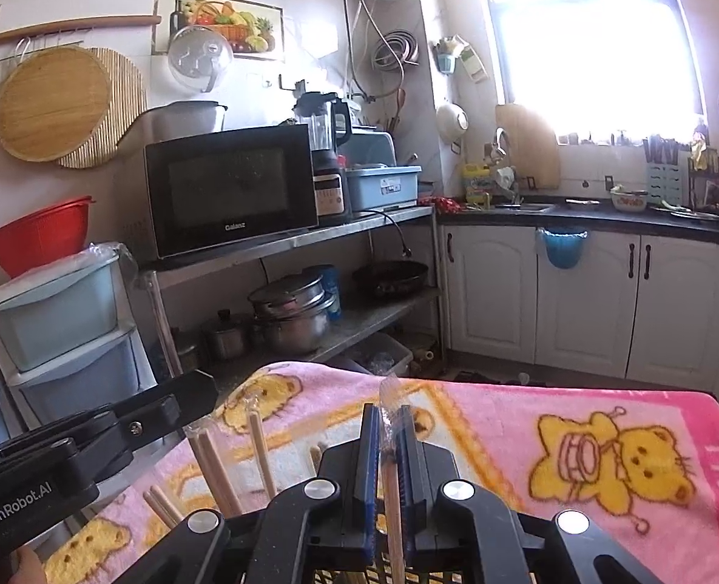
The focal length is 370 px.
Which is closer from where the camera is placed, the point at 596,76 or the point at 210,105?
the point at 210,105

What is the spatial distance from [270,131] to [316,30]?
1.028m

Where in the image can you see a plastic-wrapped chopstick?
(393, 509)

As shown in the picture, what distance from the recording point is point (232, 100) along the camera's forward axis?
3.866 feet

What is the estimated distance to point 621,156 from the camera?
55.48 inches

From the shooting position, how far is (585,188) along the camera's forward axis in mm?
1580

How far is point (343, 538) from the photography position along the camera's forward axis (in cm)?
6.4

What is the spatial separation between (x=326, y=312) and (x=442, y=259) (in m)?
0.686

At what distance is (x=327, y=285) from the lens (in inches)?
48.76

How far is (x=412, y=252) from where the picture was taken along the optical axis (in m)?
1.676

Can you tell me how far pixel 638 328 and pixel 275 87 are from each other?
1696mm

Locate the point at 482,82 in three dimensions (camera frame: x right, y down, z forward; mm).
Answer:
(648, -1170, 1740)

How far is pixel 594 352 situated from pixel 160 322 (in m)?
1.480

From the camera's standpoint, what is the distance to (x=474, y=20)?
1639mm

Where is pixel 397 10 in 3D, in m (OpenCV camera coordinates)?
(0.164, -1.518, 1.563)

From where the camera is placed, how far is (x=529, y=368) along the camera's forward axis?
1475mm

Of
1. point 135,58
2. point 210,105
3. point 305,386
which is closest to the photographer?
point 305,386

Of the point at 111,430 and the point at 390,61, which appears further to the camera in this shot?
the point at 390,61
